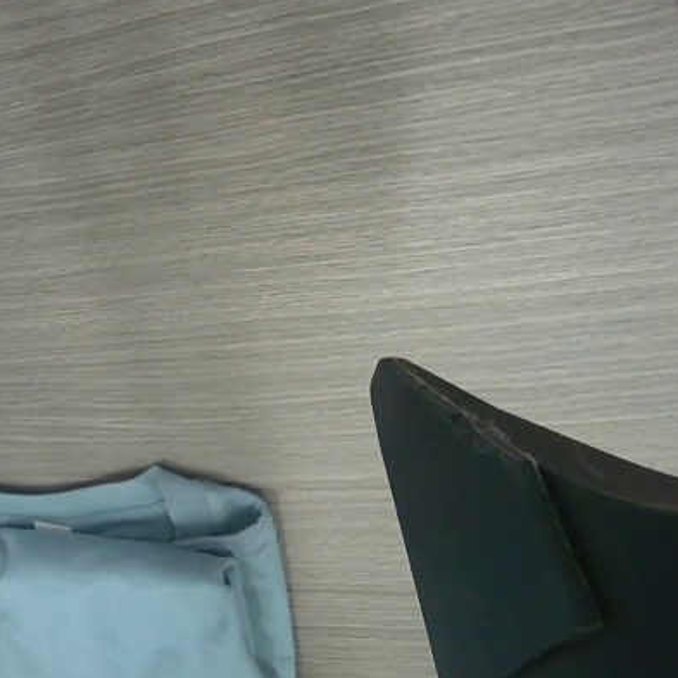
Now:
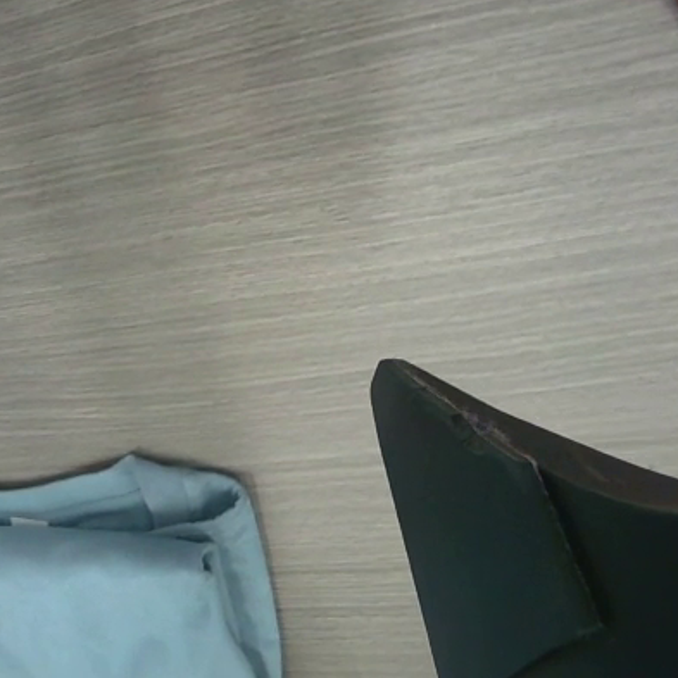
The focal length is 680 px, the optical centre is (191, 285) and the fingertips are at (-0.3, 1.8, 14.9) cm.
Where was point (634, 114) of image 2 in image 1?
[675, 154]
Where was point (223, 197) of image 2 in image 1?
[260, 218]
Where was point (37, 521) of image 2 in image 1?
[60, 527]
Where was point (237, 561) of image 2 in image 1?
[256, 577]
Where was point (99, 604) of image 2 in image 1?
[118, 612]
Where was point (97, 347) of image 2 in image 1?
[128, 359]
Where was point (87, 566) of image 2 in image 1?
[108, 574]
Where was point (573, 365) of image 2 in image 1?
[602, 400]
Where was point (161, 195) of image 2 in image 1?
[199, 214]
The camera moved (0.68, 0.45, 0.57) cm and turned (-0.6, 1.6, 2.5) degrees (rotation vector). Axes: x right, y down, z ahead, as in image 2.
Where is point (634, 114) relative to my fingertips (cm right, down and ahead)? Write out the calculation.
In image 1: (675, 154)
Lens distortion: small
Corrected for the turn = (675, 154) rotated by (0.6, -1.6, -2.5) degrees = (642, 129)
Parallax in y = 129 − 114 = 15 px
Pixels from centre = 129 − 285 = -156 px
Depth = (focal length × move down − pixels from centre × move ahead) / parallax = (680 × 0.45 − (-156) × 0.57) / 15 = (306 − (-88.92)) / 15 = 394.92 / 15 = 26.3 cm
Right of the camera ≈ 17.4 cm
Down from the camera ≈ -6.7 cm
From the fingertips = (right, down, depth) − fingertips = (17.4, -6.7, 26.3) − (-0.3, 1.8, 14.9) = (17.7, -8.5, 11.4) cm
Would closing now pinch that exact spot? no
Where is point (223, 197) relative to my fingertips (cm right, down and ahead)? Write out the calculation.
In image 1: (260, 218)
Lens distortion: small
Corrected for the turn = (260, 218) rotated by (0.6, -1.6, -2.5) degrees = (238, 208)
Parallax in x = 238 − 223 = 15 px
Pixels from centre = 238 − 191 = 47 px
Depth = (focal length × move right − pixels from centre × move ahead) / parallax = (680 × 0.68 − 47 × 0.57) / 15 = (462.4 − 26.79) / 15 = 435.61 / 15 = 29.0 cm
Right of the camera = (x − centre x) × depth / focal length = (223 − 191) × 29.0 / 680 = 1.4 cm
Down from the camera = (y − centre y) × depth / focal length = (197 − 285) × 29.0 / 680 = -3.8 cm
From the fingertips = (right, down, depth) − fingertips = (1.4, -3.8, 29.0) − (-0.3, 1.8, 14.9) = (1.7, -5.6, 14.1) cm
Would closing now pinch that exact spot? no
